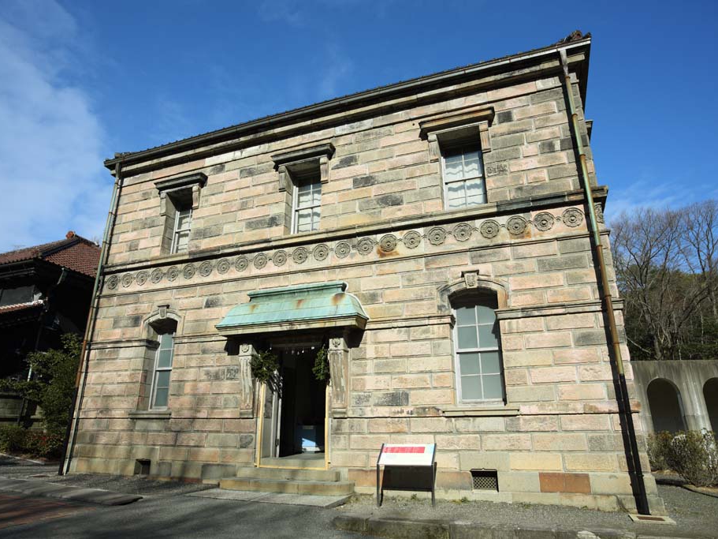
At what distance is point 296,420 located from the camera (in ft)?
38.5

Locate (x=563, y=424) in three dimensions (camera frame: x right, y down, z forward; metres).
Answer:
(3.60, 2.72, 7.95)

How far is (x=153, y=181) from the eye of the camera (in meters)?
13.7

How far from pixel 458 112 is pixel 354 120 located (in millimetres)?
2637

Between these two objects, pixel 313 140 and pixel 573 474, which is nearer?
pixel 573 474

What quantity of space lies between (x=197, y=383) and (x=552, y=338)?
7954mm

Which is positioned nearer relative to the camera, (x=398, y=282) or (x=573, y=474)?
(x=573, y=474)

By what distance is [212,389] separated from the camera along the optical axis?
10618mm

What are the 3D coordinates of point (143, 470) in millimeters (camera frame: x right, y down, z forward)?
(-5259, 4894, 11088)

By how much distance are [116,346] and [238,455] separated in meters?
4.92

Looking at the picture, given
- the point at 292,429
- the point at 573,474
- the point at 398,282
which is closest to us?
the point at 573,474

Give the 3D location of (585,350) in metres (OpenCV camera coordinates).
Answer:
(4.07, 1.45, 8.12)

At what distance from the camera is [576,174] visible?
30.0 ft

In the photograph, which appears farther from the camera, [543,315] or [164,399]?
[164,399]

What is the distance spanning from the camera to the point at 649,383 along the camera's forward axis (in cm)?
1736

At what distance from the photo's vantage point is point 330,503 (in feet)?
25.3

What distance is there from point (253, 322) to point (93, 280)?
507 inches

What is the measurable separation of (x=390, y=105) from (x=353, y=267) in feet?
13.6

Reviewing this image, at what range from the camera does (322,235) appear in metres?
10.7

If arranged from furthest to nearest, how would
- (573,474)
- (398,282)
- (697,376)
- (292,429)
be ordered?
(697,376)
(292,429)
(398,282)
(573,474)

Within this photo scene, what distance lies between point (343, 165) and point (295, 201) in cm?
167

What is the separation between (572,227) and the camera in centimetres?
888

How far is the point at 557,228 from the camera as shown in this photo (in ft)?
29.4
